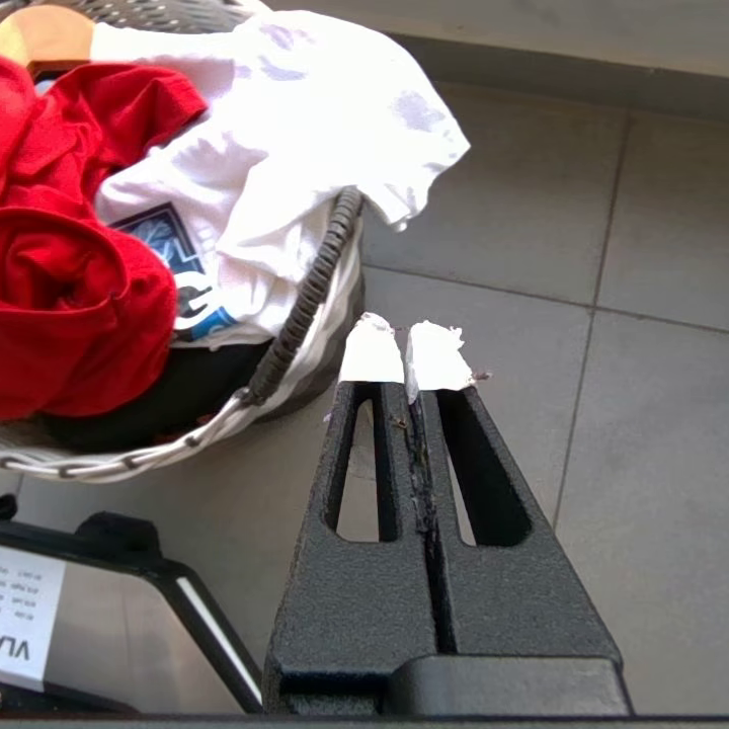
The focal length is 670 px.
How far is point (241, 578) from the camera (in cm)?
75.3
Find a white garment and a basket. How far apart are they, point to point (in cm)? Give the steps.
White garment: pixel (326, 119), depth ≈ 41.0 cm
Basket: pixel (11, 447), depth ≈ 45.5 cm
Difference across the image ≈ 30.2 cm
Depth difference = 45.5 - 41.0 = 4.5 cm
Total distance = sqrt(difference across the image^2 + depth difference^2) = sqrt(30.2^2 + 4.5^2) = 30.5 cm
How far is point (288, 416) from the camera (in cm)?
76.3
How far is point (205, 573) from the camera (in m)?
0.753
